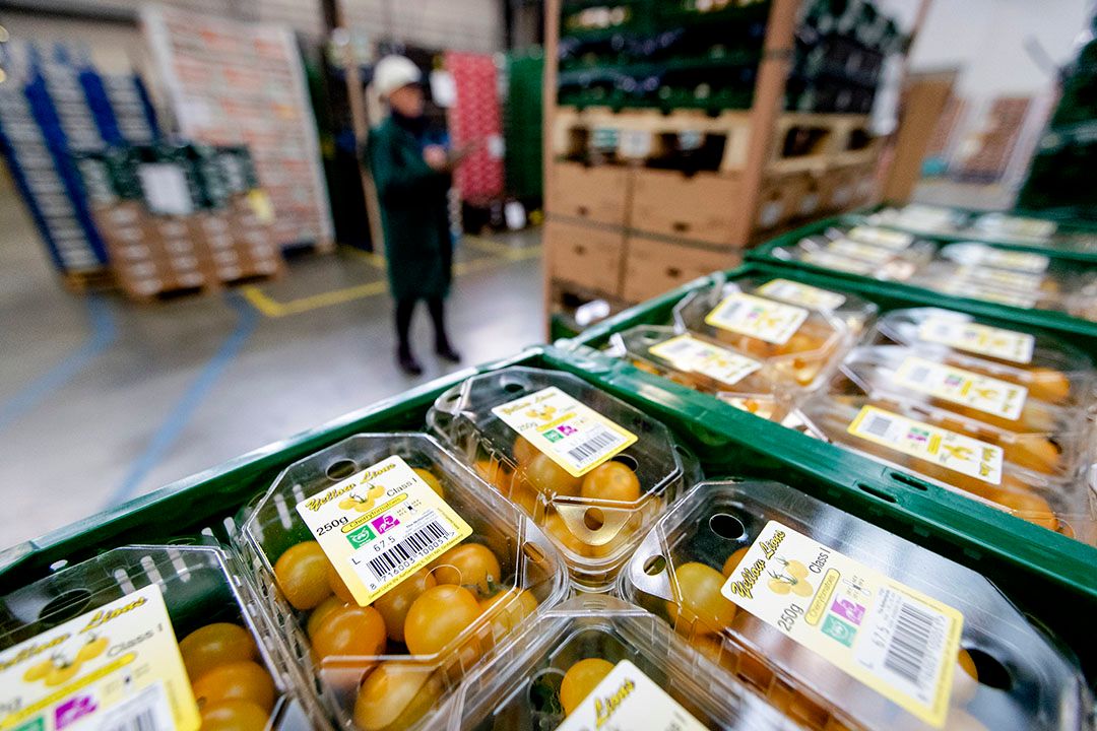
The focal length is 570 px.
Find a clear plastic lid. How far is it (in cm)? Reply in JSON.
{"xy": [567, 461], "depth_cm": 26.7}
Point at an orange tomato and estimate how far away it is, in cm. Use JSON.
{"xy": [236, 685], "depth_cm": 21.5}
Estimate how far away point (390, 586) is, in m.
0.231
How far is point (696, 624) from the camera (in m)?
0.231
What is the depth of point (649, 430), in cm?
29.6
